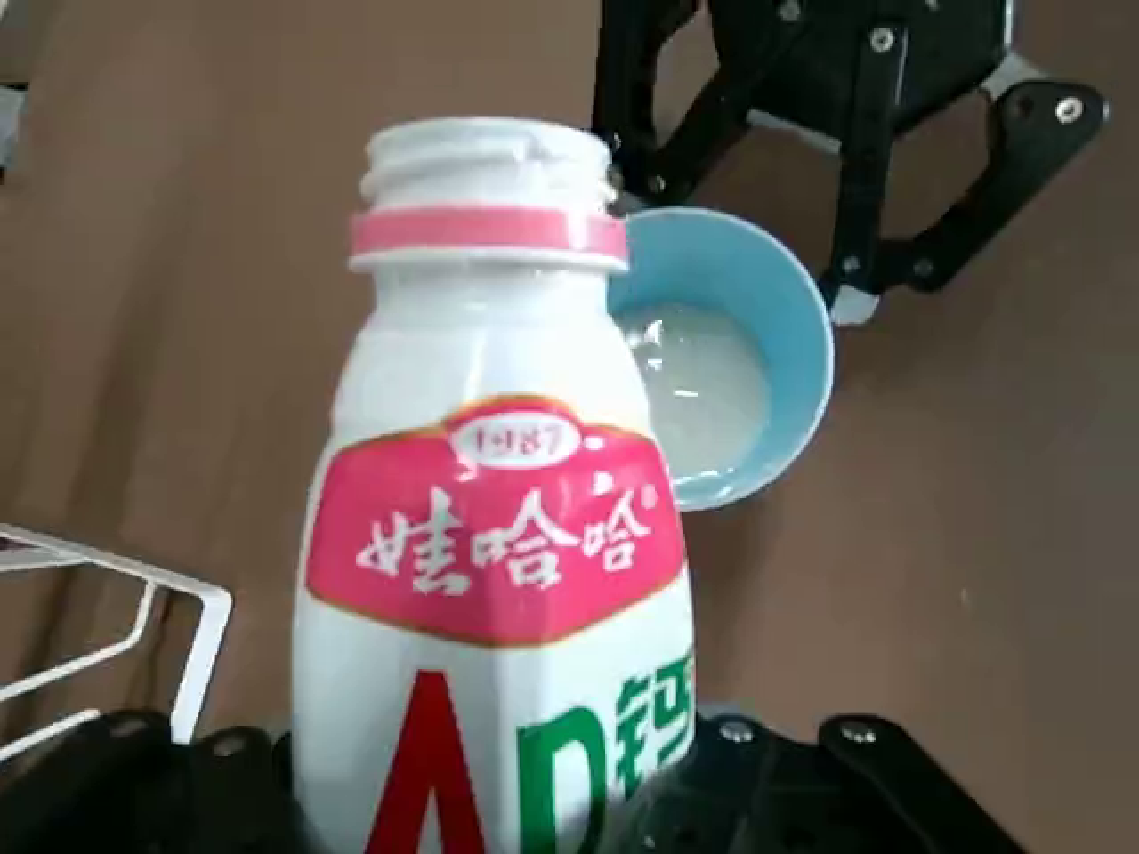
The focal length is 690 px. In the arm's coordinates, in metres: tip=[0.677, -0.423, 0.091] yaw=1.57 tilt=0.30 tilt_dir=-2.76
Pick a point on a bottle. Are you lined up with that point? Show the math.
Bottle: at (497, 588)
Where the gripper would land: (584, 617)
Gap right in the picture ≈ 0.010 m, ignoring height (the point only appears left of the landing spot because of the viewpoint)
Gap up in the picture ≈ 0.021 m
Picture right, in the arm's axes = (cos(yaw), sin(yaw)) = (cos(1.57), sin(1.57)) = (0.001, 1.000)
Picture up, in the arm's axes = (-sin(yaw), cos(yaw)) = (-1.000, 0.001)
Move = gap right × picture right + gap up × picture up = 0.010 × (0.001, 1.000) + 0.021 × (-1.000, 0.001) = (-0.021, 0.010) m
Target = tip + move = (0.677, -0.423) + (-0.021, 0.010) = (0.656, -0.413) m
Distance to move = √((-0.021)² + 0.010²) = 0.023 m
Lined up (within 0.02 m)? 0.023 ≥ 0.02, so no
